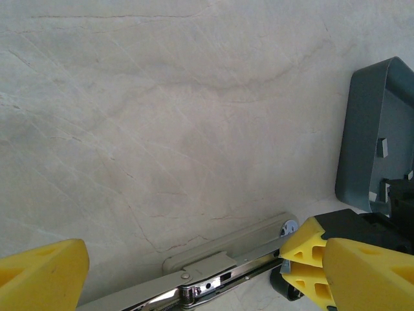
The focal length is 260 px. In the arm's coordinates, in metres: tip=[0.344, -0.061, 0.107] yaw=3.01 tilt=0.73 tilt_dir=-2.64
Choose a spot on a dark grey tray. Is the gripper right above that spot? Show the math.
Dark grey tray: at (369, 129)
Where the gripper would land: (124, 205)
Offset right in the picture ≈ 0.268 m
Offset up in the picture ≈ 0.054 m
Picture right, in the arm's axes = (cos(yaw), sin(yaw)) = (cos(3.01), sin(3.01)) = (-0.991, 0.131)
Picture up, in the arm's axes = (-sin(yaw), cos(yaw)) = (-0.131, -0.991)
Move = offset right × picture right + offset up × picture up = 0.268 × (-0.991, 0.131) + 0.054 × (-0.131, -0.991) = (-0.273, -0.018) m
Goal = tip + move = (0.344, -0.061) + (-0.273, -0.018) = (0.071, -0.079) m
Length of the move = √((-0.273)² + (-0.018)²) = 0.274 m
Lined up (within 0.02 m)? 0.274 ≥ 0.02, so no
